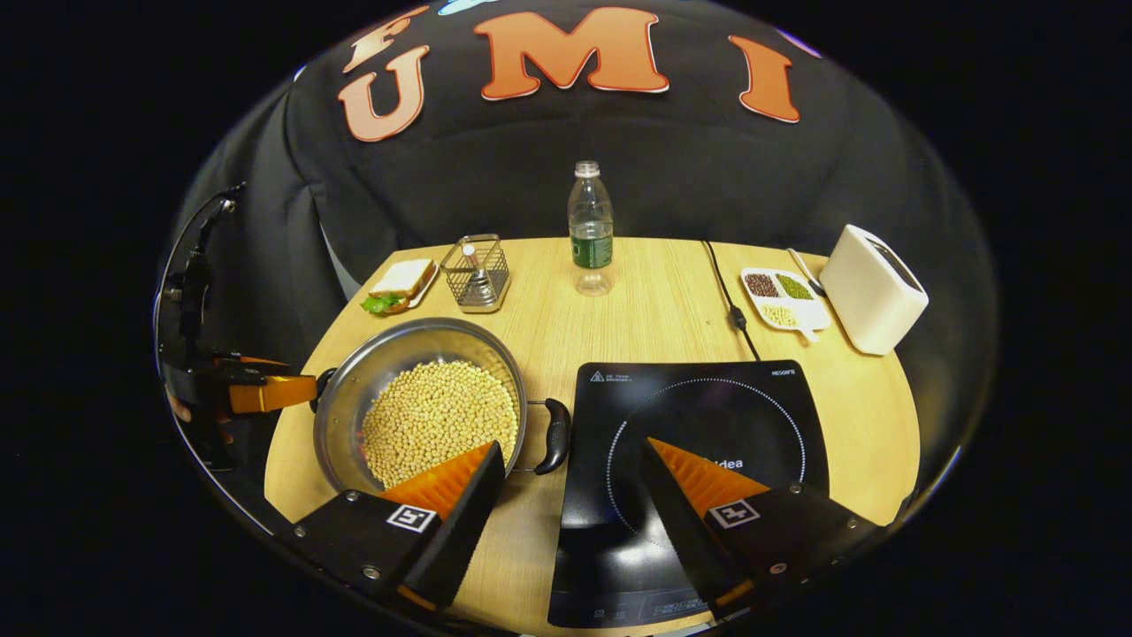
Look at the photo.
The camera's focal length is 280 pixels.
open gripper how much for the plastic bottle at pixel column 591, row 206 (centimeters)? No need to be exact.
6 centimeters
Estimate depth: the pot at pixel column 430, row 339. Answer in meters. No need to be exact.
Its depth is about 0.33 meters.
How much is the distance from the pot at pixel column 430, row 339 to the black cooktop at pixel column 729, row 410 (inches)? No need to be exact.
approx 14 inches
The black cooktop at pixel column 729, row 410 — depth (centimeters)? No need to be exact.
The depth is 23 centimeters.
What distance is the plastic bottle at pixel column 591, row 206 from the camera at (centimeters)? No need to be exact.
Maybe 34 centimeters.
